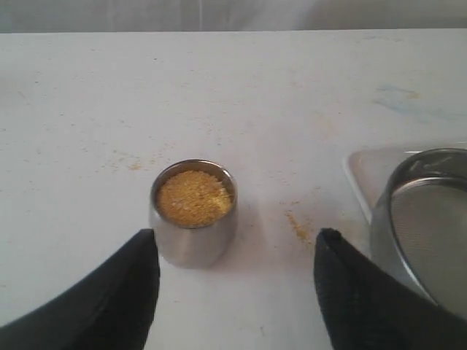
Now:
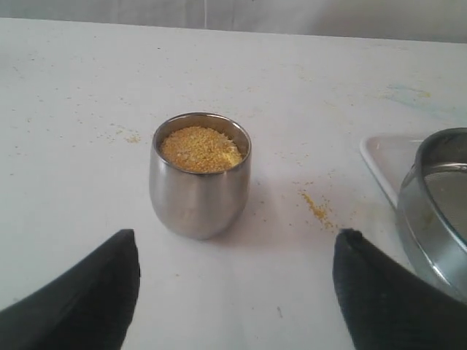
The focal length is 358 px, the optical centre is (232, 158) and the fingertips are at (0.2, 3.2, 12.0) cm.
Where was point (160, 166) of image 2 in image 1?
[157, 218]
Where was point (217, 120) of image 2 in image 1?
[207, 165]
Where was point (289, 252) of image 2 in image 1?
[273, 274]
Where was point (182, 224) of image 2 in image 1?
[178, 261]
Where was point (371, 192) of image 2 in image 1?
[349, 209]
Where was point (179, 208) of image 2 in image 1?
[175, 253]
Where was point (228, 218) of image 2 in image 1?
[218, 254]
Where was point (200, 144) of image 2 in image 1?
[193, 191]
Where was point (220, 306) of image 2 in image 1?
[213, 328]
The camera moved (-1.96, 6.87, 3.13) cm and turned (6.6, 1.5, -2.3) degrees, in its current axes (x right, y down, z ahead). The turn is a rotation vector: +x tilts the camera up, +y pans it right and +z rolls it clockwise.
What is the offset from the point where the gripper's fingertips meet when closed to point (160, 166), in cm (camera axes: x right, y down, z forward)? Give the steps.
In image 1: (157, 218)
Lens distortion: small
Without the rotation = (157, 218) rotated by (-6.6, -1.5, 2.3) degrees = (142, 259)
Parallax in y = 259 - 166 = 93 px
Pixels from centre = 259 - 158 = 101 px
Depth = (focal length * move down - pixels from centre * move ahead) / parallax = (358 * 6.87 - 101 * 3.13) / 93 = (2459.46 - 316.13) / 93 = 2143.33 / 93 = 23.0 cm
Right of the camera = (x - centre x) * depth / focal length = (160 - 232) * 23.0 / 358 = -4.6 cm
Down from the camera = (y - centre y) * depth / focal length = (166 - 158) * 23.0 / 358 = 0.5 cm
From the fingertips = (right, down, depth) - fingertips = (-4.6, 0.5, 23.0) - (0.2, 3.2, 12.0) = (-4.8, -2.7, 11.0) cm
Between the fingers? no
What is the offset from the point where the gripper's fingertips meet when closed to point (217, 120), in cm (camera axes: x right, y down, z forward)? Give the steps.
In image 1: (207, 165)
Lens distortion: small
Without the rotation = (207, 165) rotated by (-6.6, -1.5, 2.3) degrees = (196, 205)
Parallax in y = 205 - 120 = 85 px
Pixels from centre = 205 - 158 = 47 px
Depth = (focal length * move down - pixels from centre * move ahead) / parallax = (358 * 6.87 - 47 * 3.13) / 85 = (2459.46 - 147.11) / 85 = 2312.35 / 85 = 27.2 cm
Right of the camera = (x - centre x) * depth / focal length = (217 - 232) * 27.2 / 358 = -1.1 cm
Down from the camera = (y - centre y) * depth / focal length = (120 - 158) * 27.2 / 358 = -2.9 cm
From the fingertips = (right, down, depth) - fingertips = (-1.1, -2.9, 27.2) - (0.2, 3.2, 12.0) = (-1.3, -6.1, 15.2) cm
Between the fingers? no
